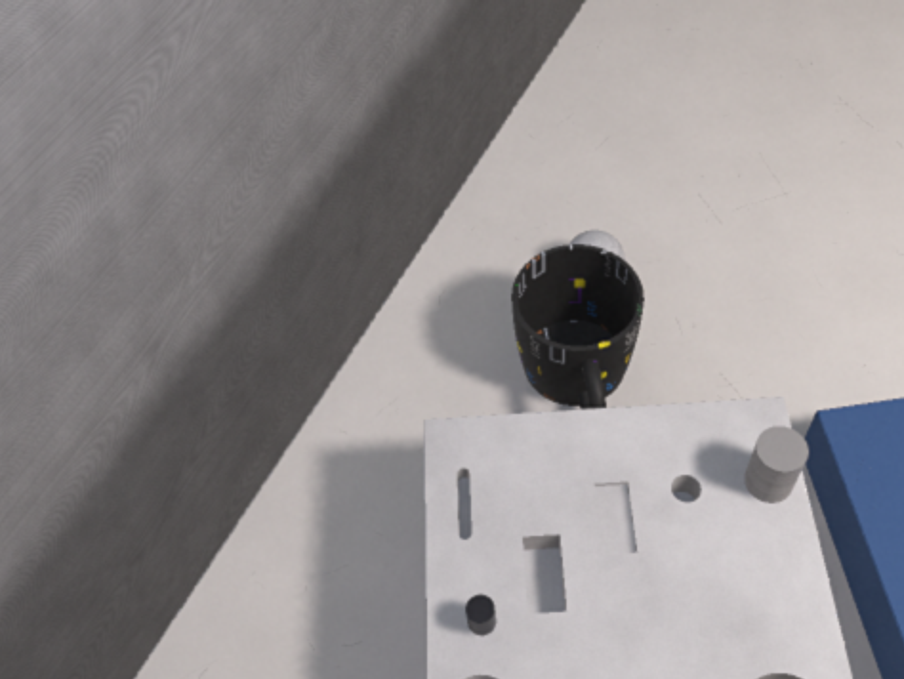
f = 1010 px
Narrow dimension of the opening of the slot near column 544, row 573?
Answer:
1.8 centimeters.
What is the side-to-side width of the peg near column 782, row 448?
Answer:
2.4 centimeters.
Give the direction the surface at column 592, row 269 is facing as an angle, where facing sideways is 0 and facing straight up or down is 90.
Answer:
2°.
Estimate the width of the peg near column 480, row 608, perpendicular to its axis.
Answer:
1.3 centimeters.
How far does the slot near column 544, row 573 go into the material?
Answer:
1.7 centimeters.
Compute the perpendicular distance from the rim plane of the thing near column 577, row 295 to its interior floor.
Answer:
6.7 centimeters.
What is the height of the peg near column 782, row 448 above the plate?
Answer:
3.4 centimeters.
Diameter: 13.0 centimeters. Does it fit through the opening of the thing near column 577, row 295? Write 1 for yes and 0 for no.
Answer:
0
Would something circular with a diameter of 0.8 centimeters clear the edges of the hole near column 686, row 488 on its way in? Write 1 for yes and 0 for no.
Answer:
1
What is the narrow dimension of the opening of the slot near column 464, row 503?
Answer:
0.7 centimeters.
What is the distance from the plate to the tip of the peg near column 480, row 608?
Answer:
1.7 centimeters.
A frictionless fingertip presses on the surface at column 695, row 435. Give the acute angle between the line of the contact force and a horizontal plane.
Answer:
90°.
